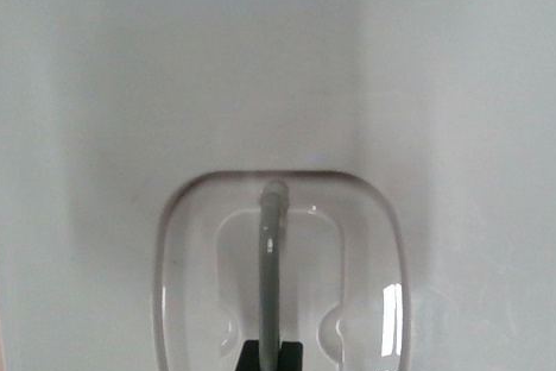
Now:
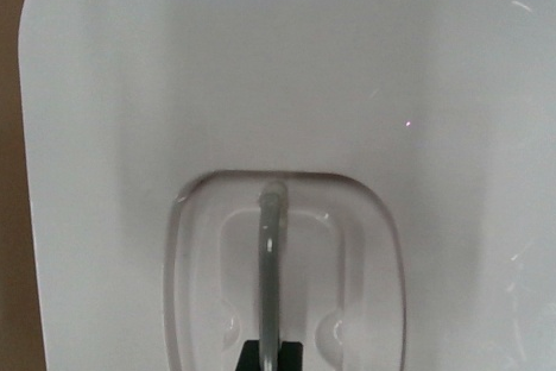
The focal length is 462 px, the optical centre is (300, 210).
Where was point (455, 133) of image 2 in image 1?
[401, 96]
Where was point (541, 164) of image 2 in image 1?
[500, 123]
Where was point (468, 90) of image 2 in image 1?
[412, 45]
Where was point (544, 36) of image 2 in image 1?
out of view
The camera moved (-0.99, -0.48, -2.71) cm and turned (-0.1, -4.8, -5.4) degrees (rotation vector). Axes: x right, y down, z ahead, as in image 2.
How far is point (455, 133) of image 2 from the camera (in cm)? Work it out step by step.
In image 1: (401, 96)
Lens distortion: small
Without the rotation = (401, 96) rotated by (0.1, 4.8, 5.4) degrees = (453, 105)
Disparity in y = 105 - 133 = -28 px
Pixels from centre = 105 - 210 = -105 px
Depth = (focal length × move down - pixels from centre × move ahead) / disparity = (462 × (-0.48) - (-105) × (-2.71)) / (-28) = (-221.76 - 284.55) / (-28) = -506.31 / (-28) = 18.1 cm
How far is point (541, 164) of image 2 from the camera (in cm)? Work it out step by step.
In image 1: (500, 123)
Lens distortion: small
Without the rotation = (500, 123) rotated by (0.1, 4.8, 5.4) degrees = (556, 140)
Disparity in y = 140 - 164 = -24 px
Pixels from centre = 140 - 210 = -70 px
Depth = (focal length × move down - pixels from centre × move ahead) / disparity = (462 × (-0.48) - (-70) × (-2.71)) / (-24) = (-221.76 - 189.7) / (-24) = -411.46 / (-24) = 17.1 cm
